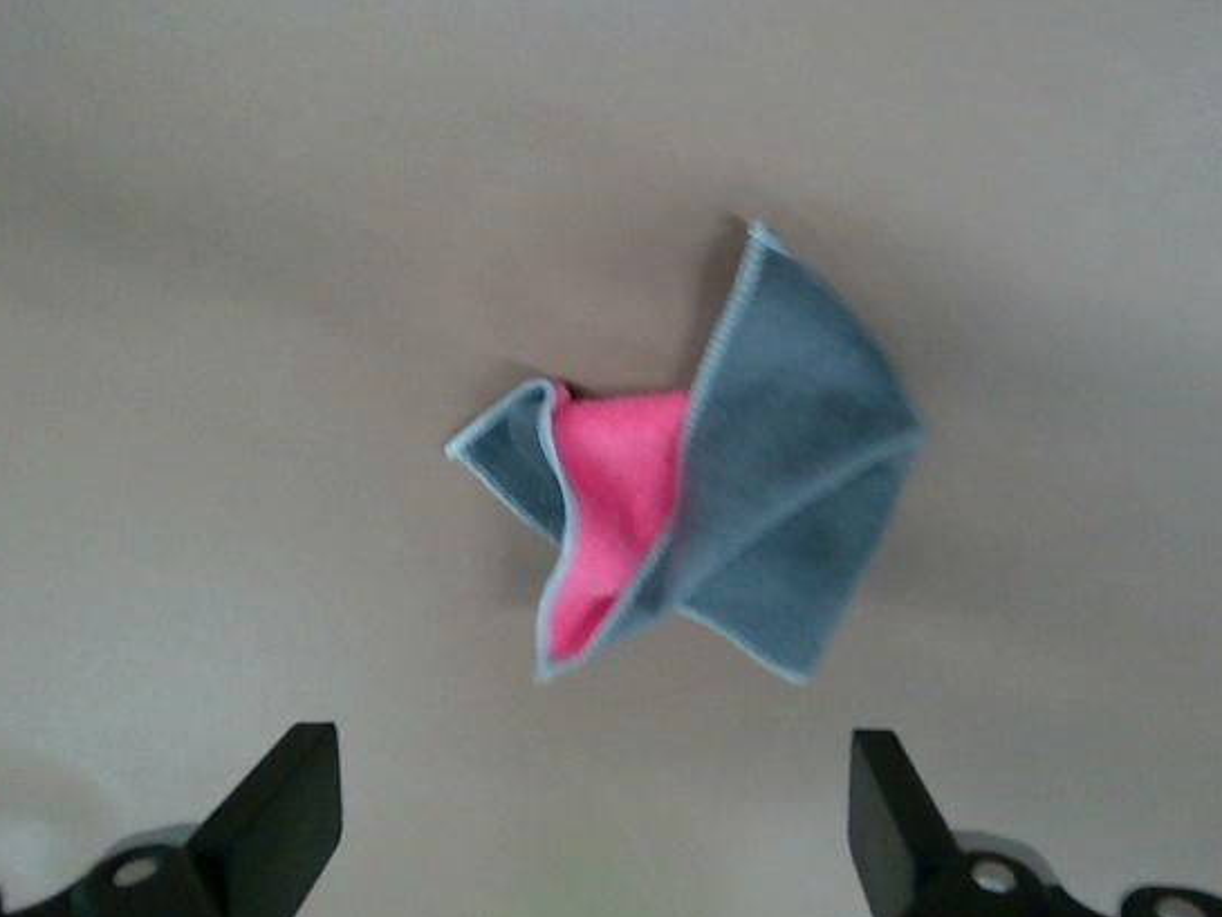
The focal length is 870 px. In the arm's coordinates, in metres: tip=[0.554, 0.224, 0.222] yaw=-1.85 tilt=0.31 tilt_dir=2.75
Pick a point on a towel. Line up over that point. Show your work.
Towel: pixel (727, 503)
Where the gripper would land: (645, 354)
Offset right in the picture ≈ 0.035 m
Offset up in the picture ≈ -0.061 m
Picture right, in the arm's axes = (cos(yaw), sin(yaw)) = (cos(-1.85), sin(-1.85)) = (-0.276, -0.961)
Picture up, in the arm's axes = (-sin(yaw), cos(yaw)) = (0.961, -0.276)
Move = offset right × picture right + offset up × picture up = 0.035 × (-0.276, -0.961) + (-0.061) × (0.961, -0.276) = (-0.068, -0.017) m
Target = tip + move = (0.554, 0.224) + (-0.068, -0.017) = (0.486, 0.207) m
Length of the move = √((-0.068)² + (-0.017)²) = 0.070 m
Lined up before the move (within 0.02 m)? 0.070 ≥ 0.02, so no
